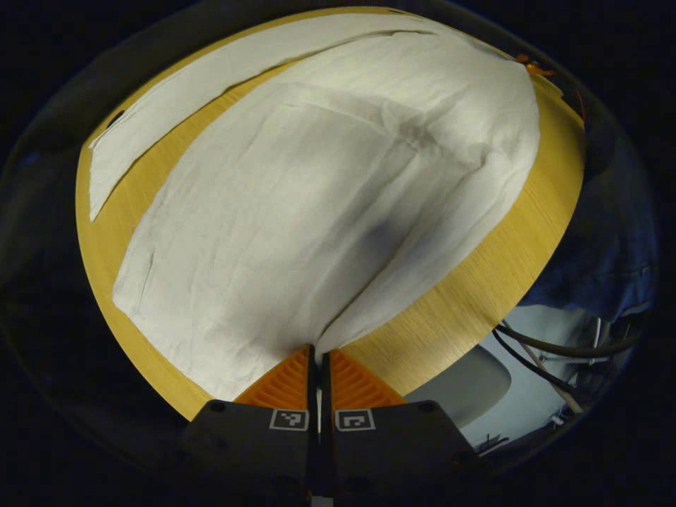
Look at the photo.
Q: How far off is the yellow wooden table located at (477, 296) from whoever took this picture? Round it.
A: Around 0.14 m.
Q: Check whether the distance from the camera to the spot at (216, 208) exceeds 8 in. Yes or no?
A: No.
